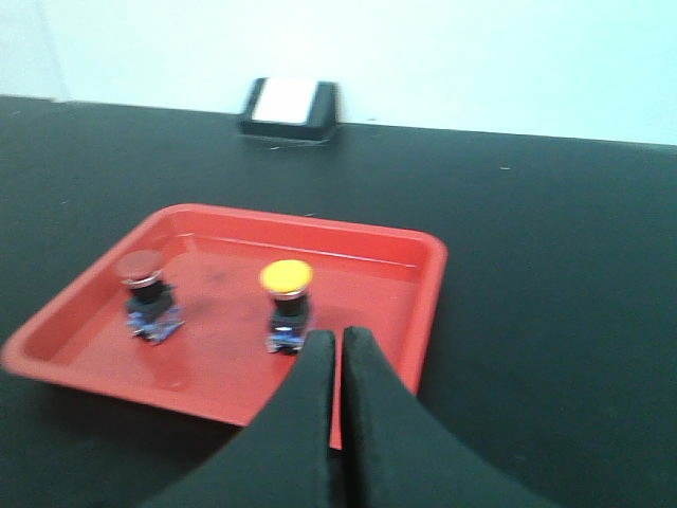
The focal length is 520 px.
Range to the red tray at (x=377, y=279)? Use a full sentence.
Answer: The z-distance from the camera to the red tray at (x=377, y=279) is 528mm.
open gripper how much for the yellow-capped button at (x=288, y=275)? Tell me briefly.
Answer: Measured across, the yellow-capped button at (x=288, y=275) comes to 42mm.
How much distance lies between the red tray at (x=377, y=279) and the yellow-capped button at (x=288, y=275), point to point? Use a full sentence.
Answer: The segment joining the red tray at (x=377, y=279) and the yellow-capped button at (x=288, y=275) has a length of 138mm.
